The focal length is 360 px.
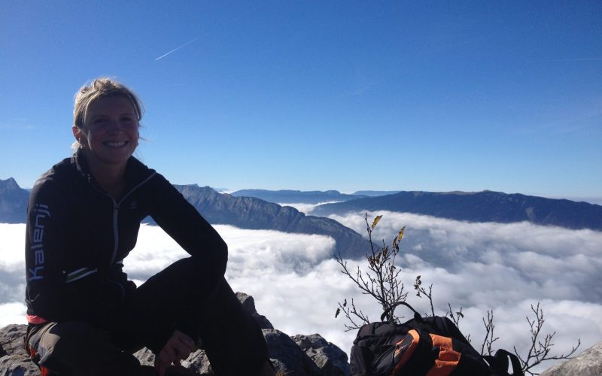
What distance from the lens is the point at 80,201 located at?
3.29 m

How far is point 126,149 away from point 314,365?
440 centimetres

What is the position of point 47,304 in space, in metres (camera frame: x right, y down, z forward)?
(-2.04, 0.94, 2.87)

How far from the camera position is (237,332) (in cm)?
328

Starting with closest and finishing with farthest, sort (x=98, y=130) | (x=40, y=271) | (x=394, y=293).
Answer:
(x=40, y=271)
(x=98, y=130)
(x=394, y=293)

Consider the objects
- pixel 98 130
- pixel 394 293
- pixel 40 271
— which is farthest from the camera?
pixel 394 293

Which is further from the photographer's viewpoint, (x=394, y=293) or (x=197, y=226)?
(x=394, y=293)

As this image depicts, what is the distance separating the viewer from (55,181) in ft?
10.5

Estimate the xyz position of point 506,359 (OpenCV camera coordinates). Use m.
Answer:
(1.98, 1.66, 3.46)

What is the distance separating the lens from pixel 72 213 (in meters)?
3.21

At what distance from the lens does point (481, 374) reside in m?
3.29

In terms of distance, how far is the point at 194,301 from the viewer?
3.17 meters

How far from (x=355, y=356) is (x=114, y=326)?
2369 millimetres

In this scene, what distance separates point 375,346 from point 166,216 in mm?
2600

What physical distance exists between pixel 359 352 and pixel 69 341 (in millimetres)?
2652

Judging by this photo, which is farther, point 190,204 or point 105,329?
point 190,204

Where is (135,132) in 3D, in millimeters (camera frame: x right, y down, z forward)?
(-1728, -579, 3738)

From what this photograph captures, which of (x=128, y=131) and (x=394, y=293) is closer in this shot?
(x=128, y=131)

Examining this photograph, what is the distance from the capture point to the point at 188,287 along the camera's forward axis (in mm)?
3186

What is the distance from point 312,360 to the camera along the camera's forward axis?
6086 millimetres

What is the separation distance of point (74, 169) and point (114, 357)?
184 cm

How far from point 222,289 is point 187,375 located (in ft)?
2.67

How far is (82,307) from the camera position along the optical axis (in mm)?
2906
